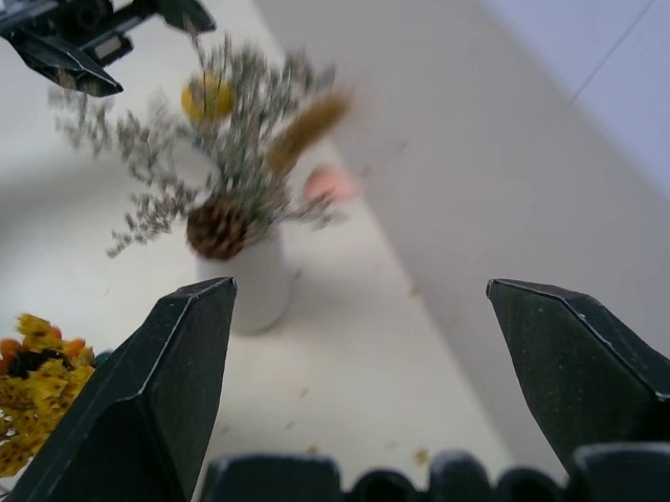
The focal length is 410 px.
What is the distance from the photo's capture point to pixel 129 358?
2.48 inches

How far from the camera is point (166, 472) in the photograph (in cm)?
6.4

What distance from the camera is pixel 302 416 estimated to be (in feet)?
1.194

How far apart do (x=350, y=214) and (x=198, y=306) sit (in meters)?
0.422

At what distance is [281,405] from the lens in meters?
0.365

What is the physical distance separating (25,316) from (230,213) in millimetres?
153

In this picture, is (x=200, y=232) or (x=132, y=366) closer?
(x=132, y=366)

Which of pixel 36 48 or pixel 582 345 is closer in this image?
pixel 582 345

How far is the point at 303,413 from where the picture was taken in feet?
1.198

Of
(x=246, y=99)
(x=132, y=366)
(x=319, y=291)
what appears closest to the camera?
(x=132, y=366)

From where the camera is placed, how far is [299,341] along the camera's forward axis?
400mm

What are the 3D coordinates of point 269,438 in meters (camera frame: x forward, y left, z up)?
(0.350, 0.051, -0.160)

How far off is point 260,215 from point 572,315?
0.224 m

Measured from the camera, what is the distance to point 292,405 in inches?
14.45

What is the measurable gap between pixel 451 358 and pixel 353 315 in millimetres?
109

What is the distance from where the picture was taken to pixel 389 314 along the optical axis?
0.434 m

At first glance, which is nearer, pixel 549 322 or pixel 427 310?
pixel 549 322

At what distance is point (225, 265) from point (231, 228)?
0.028 metres

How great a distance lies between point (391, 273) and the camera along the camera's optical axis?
1.511 feet

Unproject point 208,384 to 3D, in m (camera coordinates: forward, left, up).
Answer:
(0.083, 0.024, -0.027)

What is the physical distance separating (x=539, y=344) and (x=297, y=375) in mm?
323

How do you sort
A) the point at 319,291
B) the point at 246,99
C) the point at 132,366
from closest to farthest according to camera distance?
the point at 132,366 → the point at 246,99 → the point at 319,291

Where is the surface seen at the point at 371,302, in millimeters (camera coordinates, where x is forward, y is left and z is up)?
(437, -43, -55)
